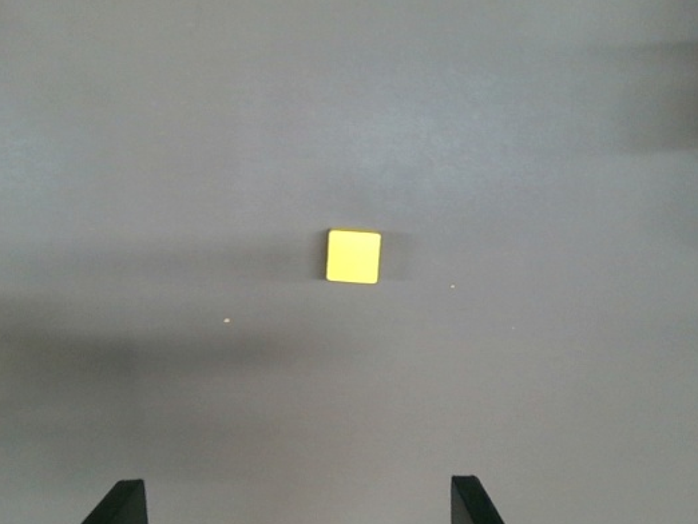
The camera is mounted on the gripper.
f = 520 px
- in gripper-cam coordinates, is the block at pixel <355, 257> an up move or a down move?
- Up.
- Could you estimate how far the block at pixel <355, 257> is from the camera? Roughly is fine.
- 52 cm.
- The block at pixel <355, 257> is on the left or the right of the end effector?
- Right.
